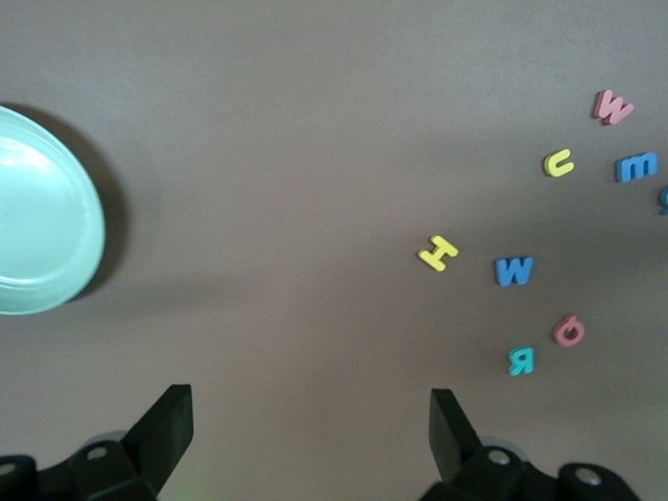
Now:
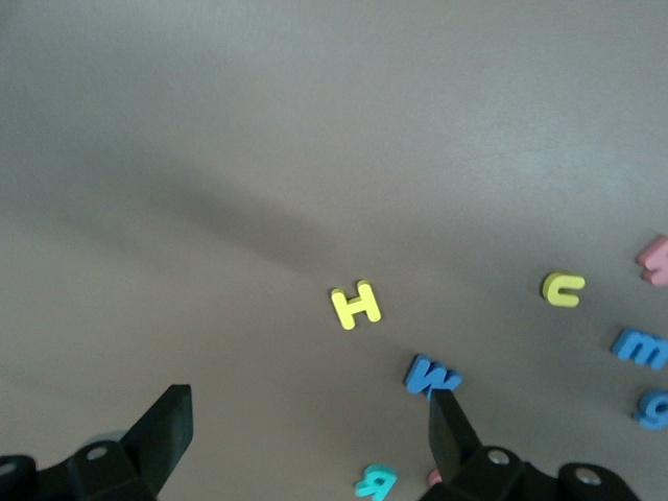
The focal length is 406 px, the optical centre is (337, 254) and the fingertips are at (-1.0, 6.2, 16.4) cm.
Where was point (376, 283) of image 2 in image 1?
[442, 232]
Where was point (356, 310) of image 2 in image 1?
[440, 255]
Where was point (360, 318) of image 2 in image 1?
[445, 259]
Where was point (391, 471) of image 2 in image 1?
[526, 346]
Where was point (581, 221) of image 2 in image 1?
[542, 116]
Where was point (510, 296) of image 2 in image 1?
[529, 188]
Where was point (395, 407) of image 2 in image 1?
[501, 302]
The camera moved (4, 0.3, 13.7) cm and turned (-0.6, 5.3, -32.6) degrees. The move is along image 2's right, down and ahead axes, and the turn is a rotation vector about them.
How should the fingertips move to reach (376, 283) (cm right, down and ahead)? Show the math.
In image 1: (442, 232)
Lens distortion: small
Without the rotation = (442, 232) rotated by (0.6, -5.3, 32.6) degrees = (401, 277)
Shift in x = 401 - 376 = 25 px
Pixels from centre = 401 - 337 = 64 px
Depth = (focal length × move right - pixels from centre × move ahead) / shift = (406 × 4 - 64 × 13.7) / 25 = (1624 - 876.8) / 25 = 747.2 / 25 = 29.9 cm
Right of the camera = (x - centre x) × depth / focal length = (376 - 337) × 29.9 / 406 = 2.9 cm
Down from the camera = (y - centre y) × depth / focal length = (283 - 254) × 29.9 / 406 = 2.1 cm
Offset = (right, down, depth) - fingertips = (2.9, 2.1, 29.9) - (-1.0, 6.2, 16.4) = (3.9, -4.1, 13.5) cm
Between the fingers? no
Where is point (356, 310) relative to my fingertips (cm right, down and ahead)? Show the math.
In image 1: (440, 255)
Lens distortion: small
Without the rotation = (440, 255) rotated by (0.6, -5.3, 32.6) degrees = (388, 295)
Shift in x = 388 - 356 = 32 px
Pixels from centre = 388 - 337 = 51 px
Depth = (focal length × move right - pixels from centre × move ahead) / shift = (406 × 4 - 51 × 13.7) / 32 = (1624 - 698.7) / 32 = 925.3 / 32 = 28.9 cm
Right of the camera = (x - centre x) × depth / focal length = (356 - 337) × 28.9 / 406 = 1.4 cm
Down from the camera = (y - centre y) × depth / focal length = (310 - 254) × 28.9 / 406 = 4.0 cm
Offset = (right, down, depth) - fingertips = (1.4, 4.0, 28.9) - (-1.0, 6.2, 16.4) = (2.4, -2.2, 12.5) cm
Between the fingers? no
